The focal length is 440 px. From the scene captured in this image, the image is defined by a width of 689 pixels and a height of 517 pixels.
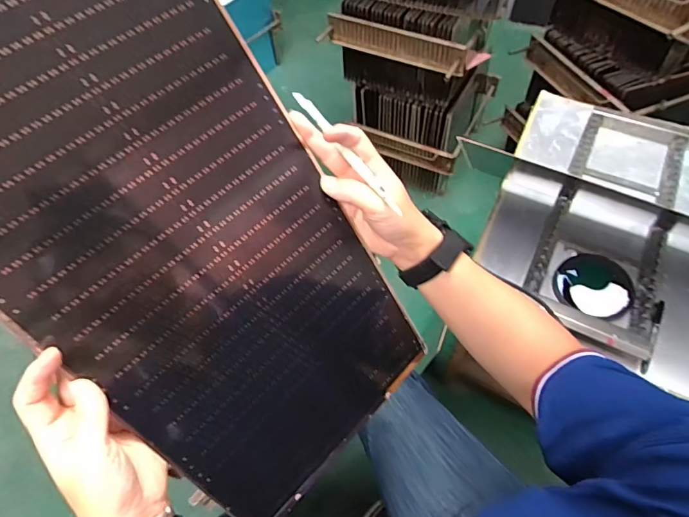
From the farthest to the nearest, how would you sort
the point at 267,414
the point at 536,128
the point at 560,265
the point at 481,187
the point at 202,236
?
the point at 481,187
the point at 536,128
the point at 560,265
the point at 267,414
the point at 202,236

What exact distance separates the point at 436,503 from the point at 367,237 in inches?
16.04

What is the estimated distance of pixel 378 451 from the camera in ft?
2.254

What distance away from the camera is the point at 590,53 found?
117.5cm

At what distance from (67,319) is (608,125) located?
1109mm

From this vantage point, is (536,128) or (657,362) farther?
(536,128)

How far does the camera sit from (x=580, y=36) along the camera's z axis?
1189mm

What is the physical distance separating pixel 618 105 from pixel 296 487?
1196mm

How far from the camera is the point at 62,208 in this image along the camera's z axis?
0.284 m

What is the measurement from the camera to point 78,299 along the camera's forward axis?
29.5 cm

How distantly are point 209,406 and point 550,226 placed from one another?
0.704 metres

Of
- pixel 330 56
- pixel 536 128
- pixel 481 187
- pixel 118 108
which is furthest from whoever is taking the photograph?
pixel 330 56

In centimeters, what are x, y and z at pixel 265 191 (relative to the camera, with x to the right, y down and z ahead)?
(-6.6, -5.5, 36.3)

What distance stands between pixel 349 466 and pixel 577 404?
0.835 m

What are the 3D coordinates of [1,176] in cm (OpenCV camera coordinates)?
(-20.8, -5.0, 26.5)

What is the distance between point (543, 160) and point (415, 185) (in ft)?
2.244

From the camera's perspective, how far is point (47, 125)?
275 mm

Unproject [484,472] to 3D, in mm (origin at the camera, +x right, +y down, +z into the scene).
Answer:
(195, 298, 609)

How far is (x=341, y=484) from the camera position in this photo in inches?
41.57

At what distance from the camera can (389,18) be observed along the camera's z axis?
117.9 centimetres

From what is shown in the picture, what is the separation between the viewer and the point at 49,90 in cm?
27.4

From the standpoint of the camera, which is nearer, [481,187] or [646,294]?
[646,294]

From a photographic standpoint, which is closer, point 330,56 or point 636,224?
point 636,224
